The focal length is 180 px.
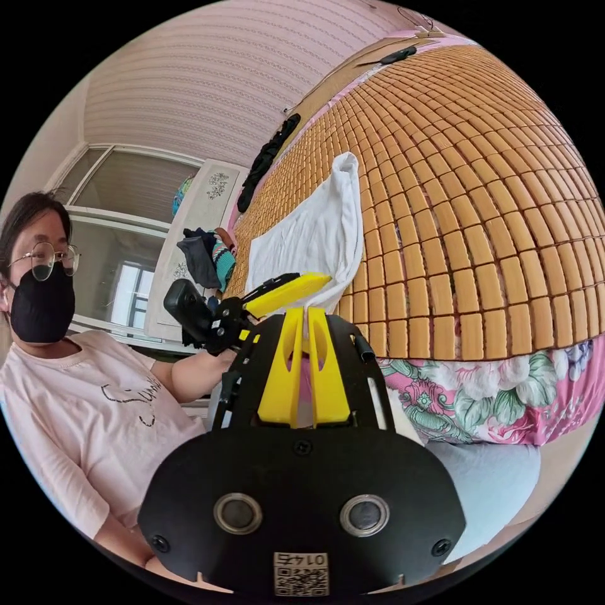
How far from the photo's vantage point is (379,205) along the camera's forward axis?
198mm

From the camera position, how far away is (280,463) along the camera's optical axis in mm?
39

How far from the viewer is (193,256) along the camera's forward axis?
0.819 meters

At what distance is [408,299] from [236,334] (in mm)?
188

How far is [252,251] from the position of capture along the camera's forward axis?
61.6 cm

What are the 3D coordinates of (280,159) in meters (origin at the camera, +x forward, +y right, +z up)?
(0.682, -0.112, 0.739)

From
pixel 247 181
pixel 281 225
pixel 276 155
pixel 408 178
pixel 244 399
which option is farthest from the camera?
pixel 247 181

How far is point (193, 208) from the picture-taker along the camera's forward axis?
123.6cm

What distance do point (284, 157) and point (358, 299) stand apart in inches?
32.67

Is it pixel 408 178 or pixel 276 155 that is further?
pixel 276 155

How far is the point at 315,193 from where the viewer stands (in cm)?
32.5

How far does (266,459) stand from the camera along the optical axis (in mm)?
40

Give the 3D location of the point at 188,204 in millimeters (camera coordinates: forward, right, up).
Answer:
(1210, -1021, 930)

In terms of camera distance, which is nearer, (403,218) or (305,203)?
(403,218)

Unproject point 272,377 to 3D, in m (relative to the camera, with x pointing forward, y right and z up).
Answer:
(0.072, -0.013, -0.029)

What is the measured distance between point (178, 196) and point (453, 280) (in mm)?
2228

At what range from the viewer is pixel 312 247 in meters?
0.302

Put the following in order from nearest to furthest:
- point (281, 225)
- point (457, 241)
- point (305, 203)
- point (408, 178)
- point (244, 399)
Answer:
point (244, 399), point (457, 241), point (408, 178), point (305, 203), point (281, 225)

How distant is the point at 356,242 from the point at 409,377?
169mm

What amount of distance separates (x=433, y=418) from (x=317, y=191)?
409mm

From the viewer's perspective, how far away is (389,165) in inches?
7.34

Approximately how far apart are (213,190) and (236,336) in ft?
5.916

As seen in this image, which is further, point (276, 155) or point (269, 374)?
point (276, 155)
